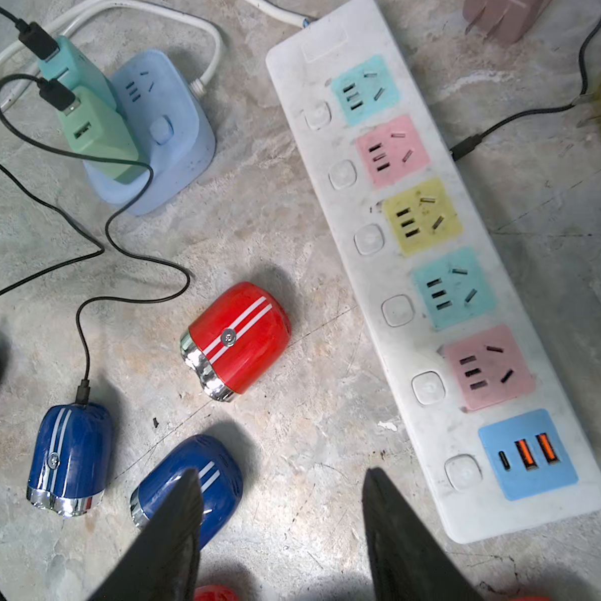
- For someone looking through this camera's viewfinder, is the white power strip on their left or right?
(1) right
(2) left
- (1) right
- When the white power strip is pulled away from the blue shaver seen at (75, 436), which side of the white power strip goes last, left or right?
(1) left
(2) right
- (1) left
